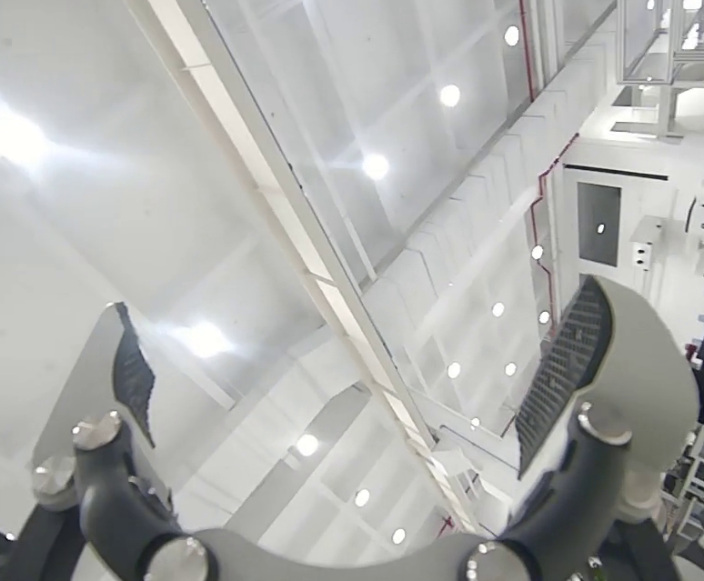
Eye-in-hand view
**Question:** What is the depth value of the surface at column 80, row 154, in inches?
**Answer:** 92.1

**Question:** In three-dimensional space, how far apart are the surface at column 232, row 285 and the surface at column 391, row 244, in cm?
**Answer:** 176.2

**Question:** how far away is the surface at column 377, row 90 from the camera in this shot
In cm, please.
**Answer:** 365.3

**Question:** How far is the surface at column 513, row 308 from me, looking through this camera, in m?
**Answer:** 6.358

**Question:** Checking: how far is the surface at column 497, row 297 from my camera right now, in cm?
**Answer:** 595.8

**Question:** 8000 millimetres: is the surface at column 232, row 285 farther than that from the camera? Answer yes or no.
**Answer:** no

